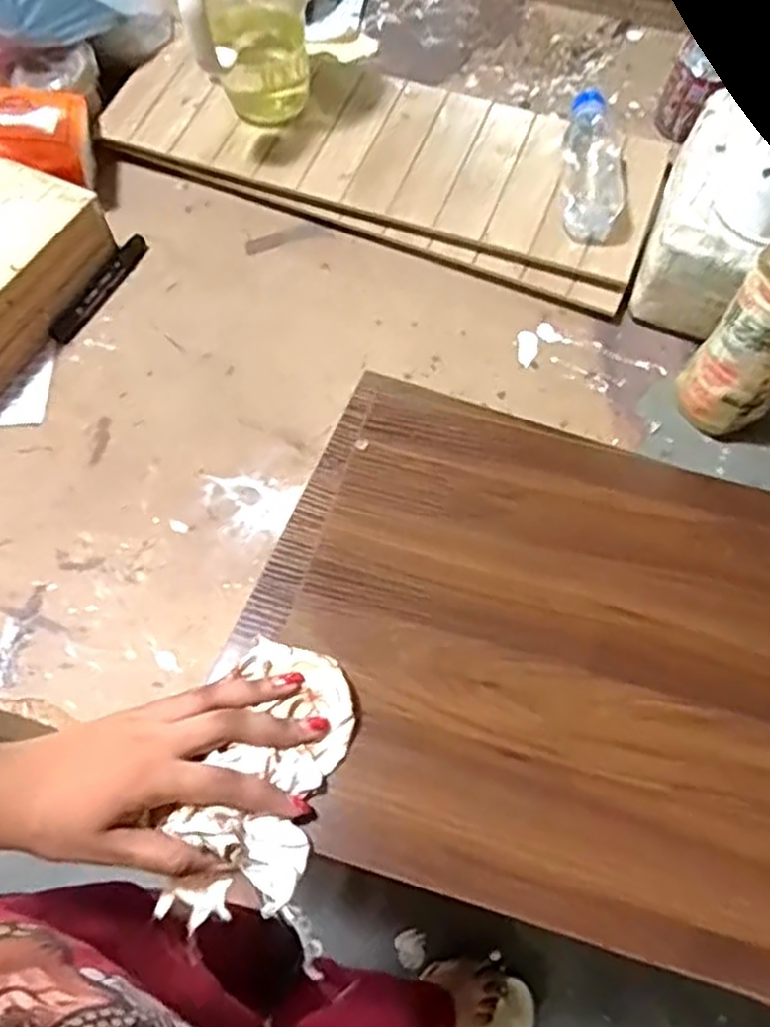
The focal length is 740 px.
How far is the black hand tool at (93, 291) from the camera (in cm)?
66.3
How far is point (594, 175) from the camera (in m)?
0.64
